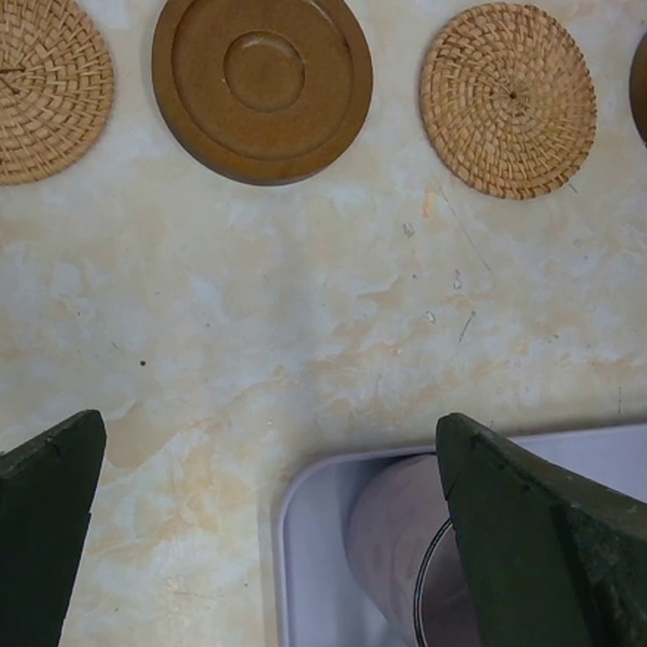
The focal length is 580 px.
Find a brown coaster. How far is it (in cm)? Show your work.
Location: (264, 81)
Opposite edges: (155, 92), (370, 92)
Size in pixels = 370 - 155 = 215 px
Real size: about 10.6 cm
Depth = focal length * real size / size in pixels = 580 * 10.6 / 215 = 28.6 cm
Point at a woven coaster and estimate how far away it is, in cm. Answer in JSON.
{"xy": [506, 87], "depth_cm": 30.9}
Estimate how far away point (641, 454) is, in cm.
32.9
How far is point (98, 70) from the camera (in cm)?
26.6
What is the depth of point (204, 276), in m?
0.28
